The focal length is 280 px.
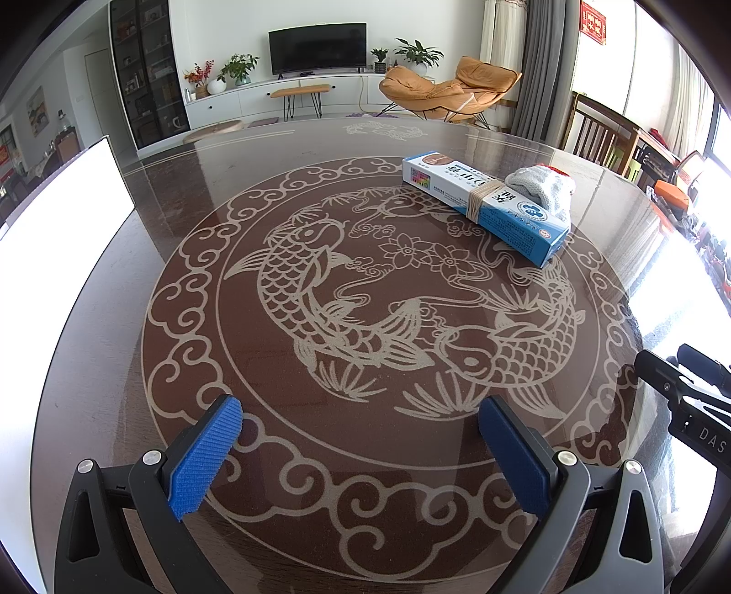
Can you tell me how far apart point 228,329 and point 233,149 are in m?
0.311

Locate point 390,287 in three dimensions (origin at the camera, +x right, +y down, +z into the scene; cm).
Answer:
(1.8, -1.6, 15.6)

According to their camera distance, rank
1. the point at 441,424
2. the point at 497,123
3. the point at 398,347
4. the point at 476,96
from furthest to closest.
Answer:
1. the point at 497,123
2. the point at 476,96
3. the point at 398,347
4. the point at 441,424

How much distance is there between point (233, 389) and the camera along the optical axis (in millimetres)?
120

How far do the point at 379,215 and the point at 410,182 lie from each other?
6.0cm

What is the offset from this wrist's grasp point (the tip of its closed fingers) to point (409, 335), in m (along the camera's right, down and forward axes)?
(0.026, -0.025, 0.007)

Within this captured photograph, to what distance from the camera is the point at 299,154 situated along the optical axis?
0.905 ft

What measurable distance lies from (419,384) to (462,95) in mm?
1679

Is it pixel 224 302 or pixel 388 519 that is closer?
pixel 388 519

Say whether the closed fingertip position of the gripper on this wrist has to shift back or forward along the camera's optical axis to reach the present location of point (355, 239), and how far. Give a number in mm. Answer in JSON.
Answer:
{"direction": "forward", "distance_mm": 50}

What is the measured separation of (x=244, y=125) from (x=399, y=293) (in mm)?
2899

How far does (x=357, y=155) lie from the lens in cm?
27.1

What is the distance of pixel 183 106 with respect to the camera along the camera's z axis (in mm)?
1869

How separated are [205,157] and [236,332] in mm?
321

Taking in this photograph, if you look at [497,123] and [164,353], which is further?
[497,123]

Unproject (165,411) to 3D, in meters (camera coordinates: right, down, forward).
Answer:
(-0.096, 0.047, 0.111)

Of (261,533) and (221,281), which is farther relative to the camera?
(221,281)

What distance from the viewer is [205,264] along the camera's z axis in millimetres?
170

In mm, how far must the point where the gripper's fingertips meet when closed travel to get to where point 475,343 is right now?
64

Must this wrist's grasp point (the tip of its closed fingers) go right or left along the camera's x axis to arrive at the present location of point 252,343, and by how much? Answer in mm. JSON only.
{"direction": "left", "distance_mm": 53}

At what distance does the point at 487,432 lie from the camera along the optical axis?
99 millimetres

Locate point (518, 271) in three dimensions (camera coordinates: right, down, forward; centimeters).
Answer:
(10.8, -3.0, 16.5)

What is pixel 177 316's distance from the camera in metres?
0.145

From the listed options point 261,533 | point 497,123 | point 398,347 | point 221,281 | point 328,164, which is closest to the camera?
point 261,533

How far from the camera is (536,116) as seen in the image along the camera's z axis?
1590mm

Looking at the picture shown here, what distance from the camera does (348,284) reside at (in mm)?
157

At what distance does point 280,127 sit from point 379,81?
2.367 m
